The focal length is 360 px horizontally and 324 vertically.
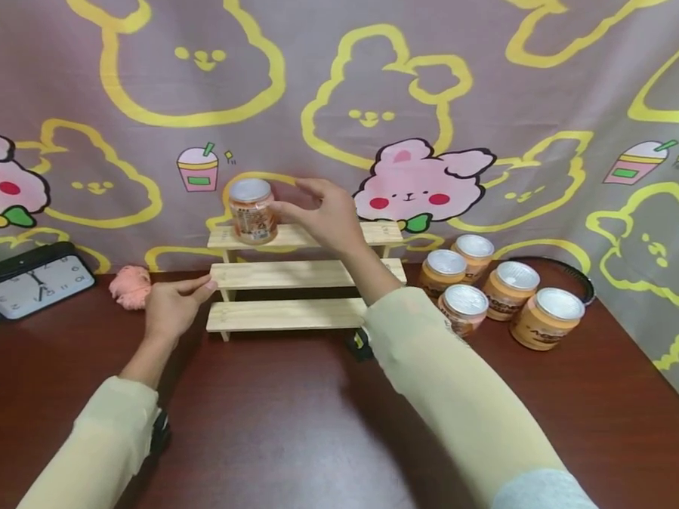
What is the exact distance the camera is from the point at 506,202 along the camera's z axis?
564mm

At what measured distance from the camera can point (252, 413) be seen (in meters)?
0.454

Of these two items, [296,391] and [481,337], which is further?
[481,337]

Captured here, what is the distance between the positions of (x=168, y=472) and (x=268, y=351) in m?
0.198

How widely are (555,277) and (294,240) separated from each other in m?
0.473

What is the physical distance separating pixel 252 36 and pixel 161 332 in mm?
375

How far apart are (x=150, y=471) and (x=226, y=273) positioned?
0.292 metres

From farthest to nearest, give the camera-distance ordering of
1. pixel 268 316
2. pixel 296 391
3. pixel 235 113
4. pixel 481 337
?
pixel 481 337 > pixel 268 316 > pixel 296 391 > pixel 235 113

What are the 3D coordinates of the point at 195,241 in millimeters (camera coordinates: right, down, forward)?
(-249, -25, 596)

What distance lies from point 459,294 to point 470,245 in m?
0.120

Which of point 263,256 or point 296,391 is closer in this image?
point 296,391

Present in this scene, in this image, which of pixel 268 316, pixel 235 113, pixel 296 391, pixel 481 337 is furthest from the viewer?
pixel 481 337

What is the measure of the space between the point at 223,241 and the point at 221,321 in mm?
136

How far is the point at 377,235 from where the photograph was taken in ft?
1.843

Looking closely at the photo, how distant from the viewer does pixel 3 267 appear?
1.646ft

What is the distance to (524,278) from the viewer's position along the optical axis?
1.771ft

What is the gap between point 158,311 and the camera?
431 millimetres

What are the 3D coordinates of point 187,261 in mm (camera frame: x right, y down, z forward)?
(-275, 14, 620)

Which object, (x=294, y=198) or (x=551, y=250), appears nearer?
(x=294, y=198)

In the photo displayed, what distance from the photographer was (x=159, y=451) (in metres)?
0.418

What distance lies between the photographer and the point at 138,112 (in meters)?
0.405

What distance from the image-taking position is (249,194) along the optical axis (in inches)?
19.04

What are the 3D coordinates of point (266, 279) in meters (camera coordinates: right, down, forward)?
(-0.113, 0.042, 0.543)
